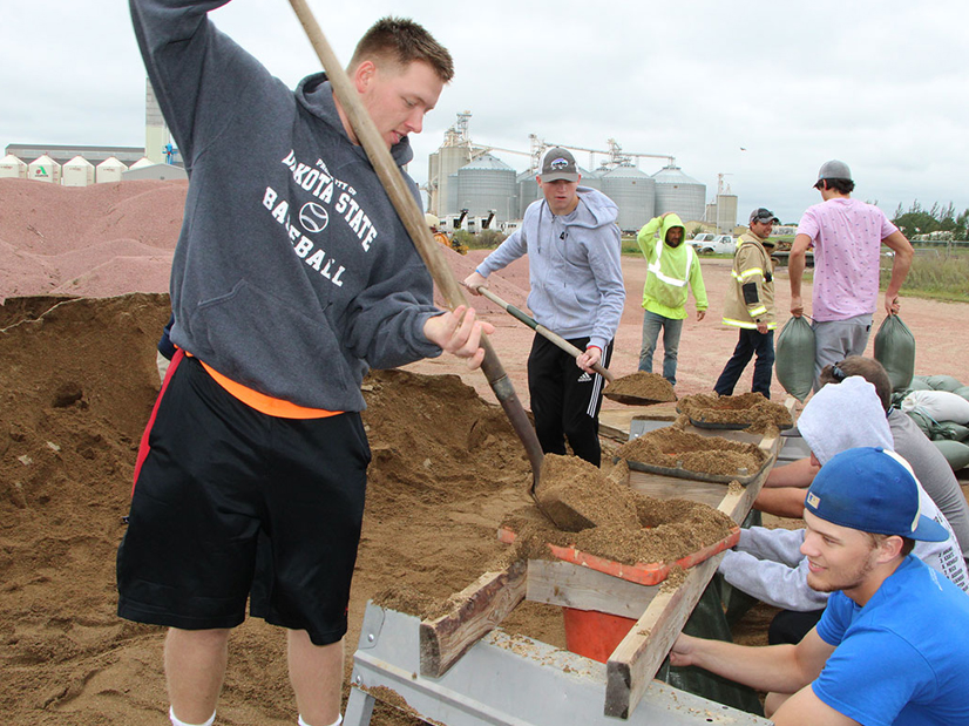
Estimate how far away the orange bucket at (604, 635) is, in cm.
209.0
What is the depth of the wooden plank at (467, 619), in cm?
165.5
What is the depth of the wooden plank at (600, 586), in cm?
193.8
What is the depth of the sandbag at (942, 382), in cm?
647.7
